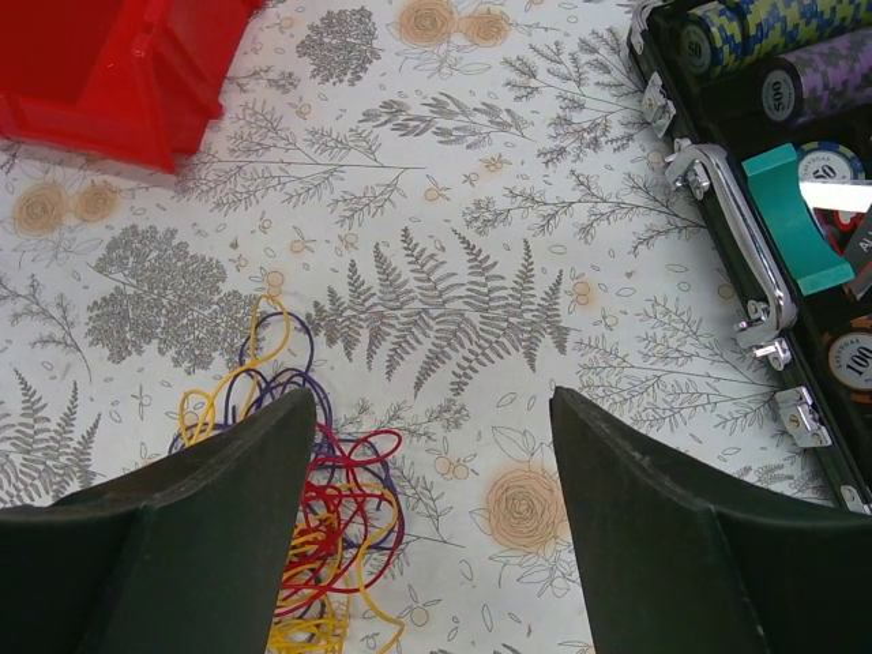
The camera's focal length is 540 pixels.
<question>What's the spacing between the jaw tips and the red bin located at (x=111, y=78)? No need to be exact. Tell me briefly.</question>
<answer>From the fingertips, the distance to the red bin located at (x=111, y=78) comes to 37 cm.</answer>
